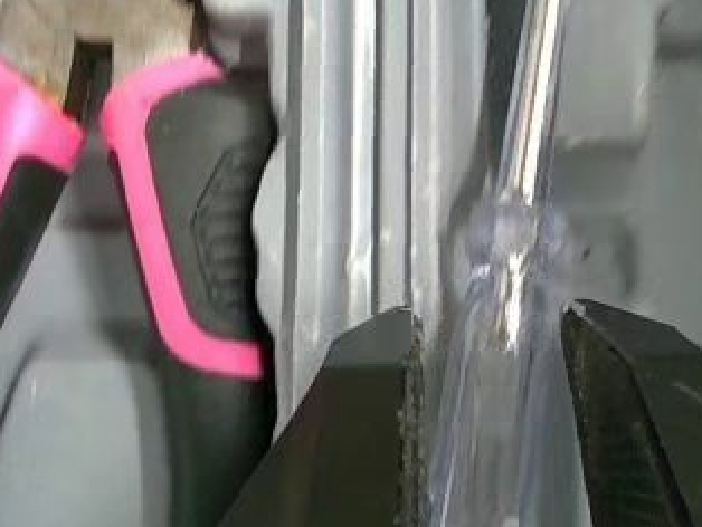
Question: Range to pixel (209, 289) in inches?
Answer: 4.5 inches

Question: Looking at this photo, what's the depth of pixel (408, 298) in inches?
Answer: 4.4 inches

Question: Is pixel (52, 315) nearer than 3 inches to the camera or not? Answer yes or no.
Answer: No

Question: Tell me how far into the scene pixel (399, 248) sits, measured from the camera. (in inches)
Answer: 4.5 inches

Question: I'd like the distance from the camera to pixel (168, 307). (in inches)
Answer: 4.4 inches

